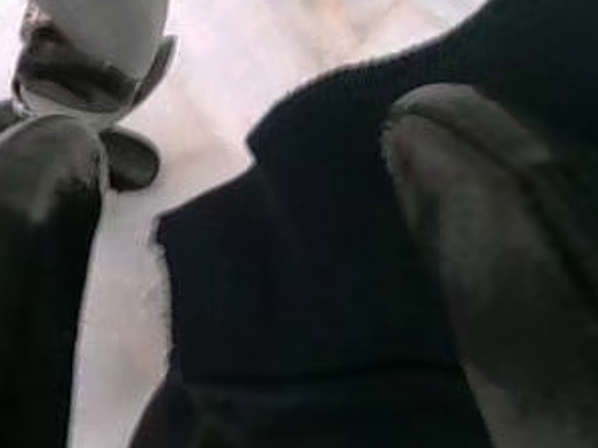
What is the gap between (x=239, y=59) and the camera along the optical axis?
0.896 m

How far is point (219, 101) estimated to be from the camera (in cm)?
87.8

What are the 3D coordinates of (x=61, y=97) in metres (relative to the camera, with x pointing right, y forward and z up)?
(-0.162, 0.540, 0.087)

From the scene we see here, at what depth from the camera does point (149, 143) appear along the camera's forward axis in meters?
0.828

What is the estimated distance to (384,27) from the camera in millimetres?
945

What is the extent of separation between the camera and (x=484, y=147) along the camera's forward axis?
8.4 centimetres

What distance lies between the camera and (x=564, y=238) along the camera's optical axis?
0.071m

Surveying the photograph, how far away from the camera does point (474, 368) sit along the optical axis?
0.086 metres

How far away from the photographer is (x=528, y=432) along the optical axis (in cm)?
7.7

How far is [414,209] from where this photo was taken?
99 millimetres

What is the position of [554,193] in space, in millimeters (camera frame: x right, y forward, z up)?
(22, 74, 3)
